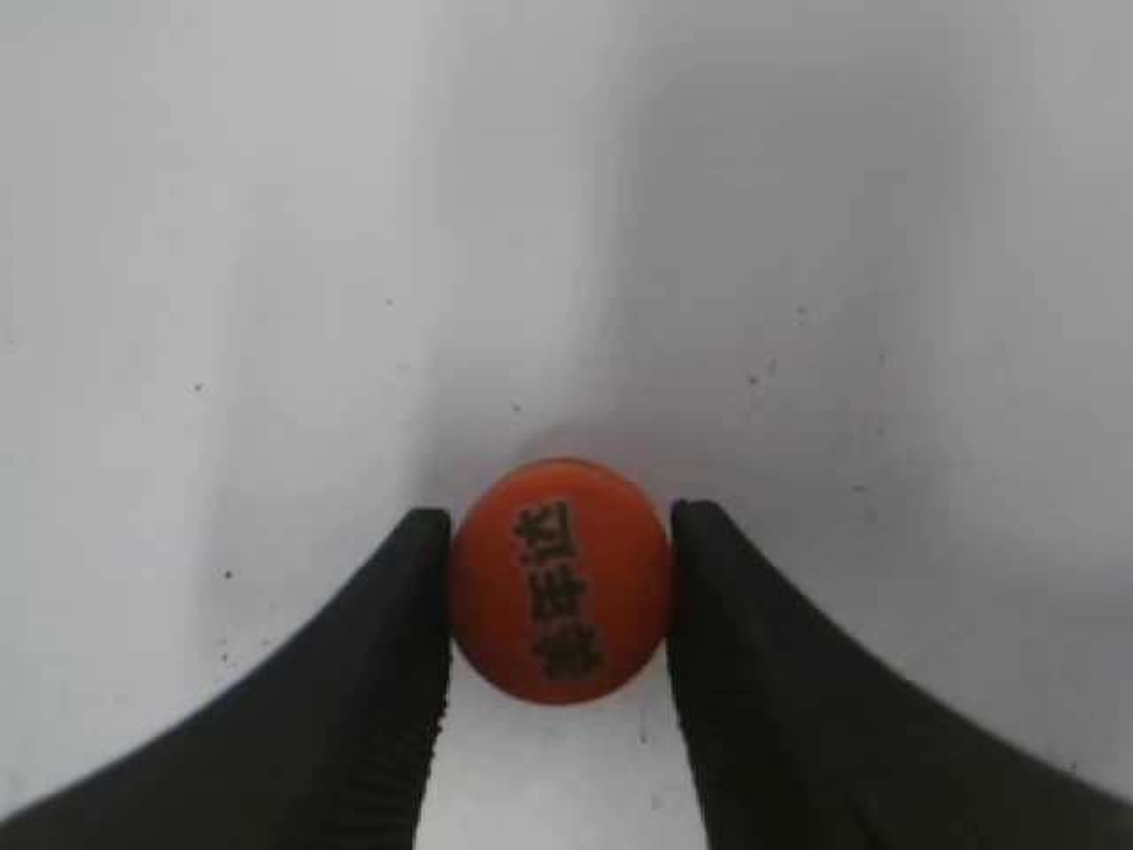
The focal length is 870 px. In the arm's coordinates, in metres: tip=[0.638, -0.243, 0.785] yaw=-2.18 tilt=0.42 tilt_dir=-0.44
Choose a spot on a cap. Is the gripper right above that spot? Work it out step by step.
Cap: pixel (562, 604)
Spot straight below the gripper: (562, 575)
Error right in the image ≈ 0.002 m
Error up in the image ≈ 0.001 m
Image right, in the arm's axes = (cos(yaw), sin(yaw)) = (cos(-2.18), sin(-2.18)) = (-0.572, -0.820)
Image up, in the arm's axes = (-sin(yaw), cos(yaw)) = (0.820, -0.572)
Move = error right × image right + error up × image up = 0.002 × (-0.572, -0.820) + 0.001 × (0.820, -0.572) = (0.000, -0.002) m
New position = tip + move = (0.638, -0.243) + (0.000, -0.002) = (0.638, -0.245) m
Distance to move = √(0.000² + (-0.002)²) = 0.002 m
Lined up (within 0.02 m)? 0.002 < 0.02, so yes
